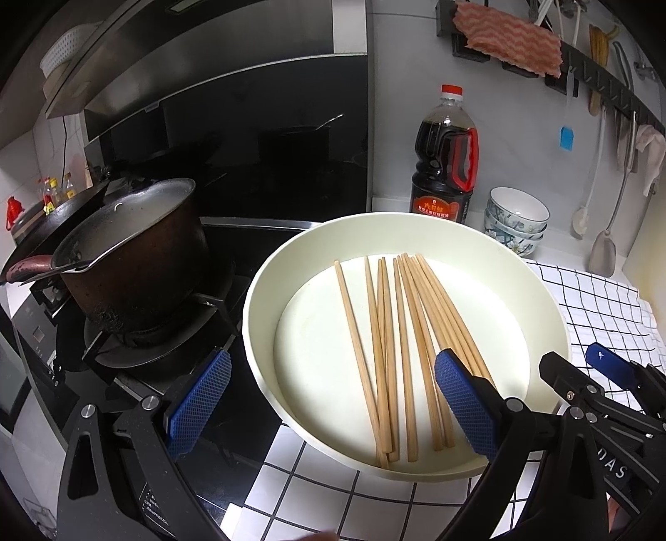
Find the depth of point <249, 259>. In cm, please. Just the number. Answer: 37.9
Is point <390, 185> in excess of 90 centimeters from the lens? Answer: no
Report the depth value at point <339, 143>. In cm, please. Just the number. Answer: 34.7
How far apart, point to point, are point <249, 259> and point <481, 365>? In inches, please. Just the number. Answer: 13.4
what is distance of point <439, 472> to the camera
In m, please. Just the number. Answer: 0.124
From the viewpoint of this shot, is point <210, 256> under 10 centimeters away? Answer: no
